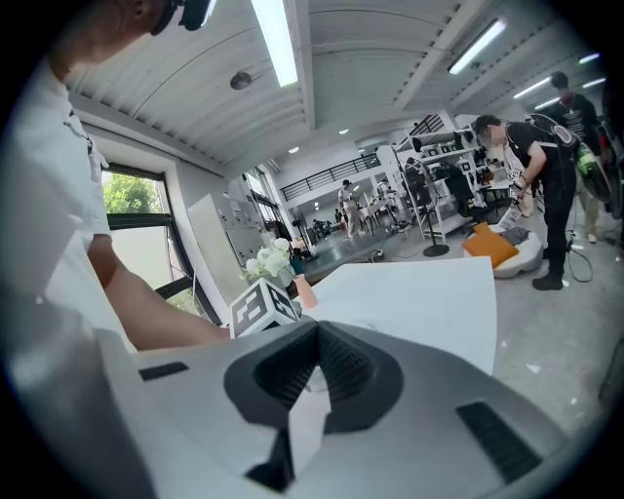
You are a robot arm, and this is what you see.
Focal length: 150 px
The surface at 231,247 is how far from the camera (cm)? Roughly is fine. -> 146 cm
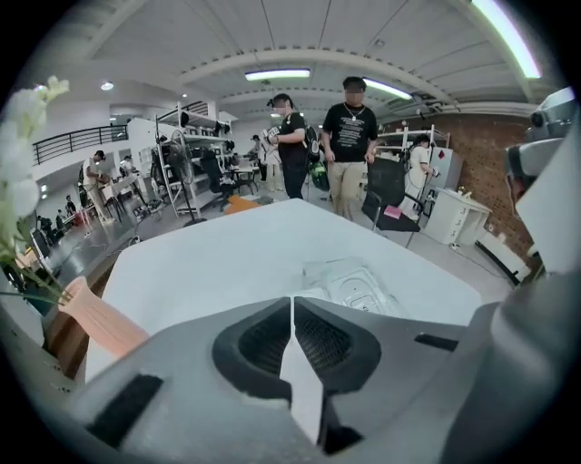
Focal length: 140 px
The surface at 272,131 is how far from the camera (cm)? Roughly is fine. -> 123 cm
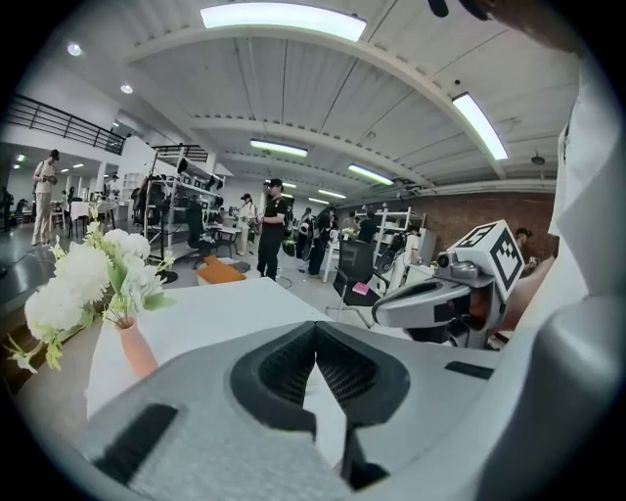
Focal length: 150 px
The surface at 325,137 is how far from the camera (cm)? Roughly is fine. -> 247 cm
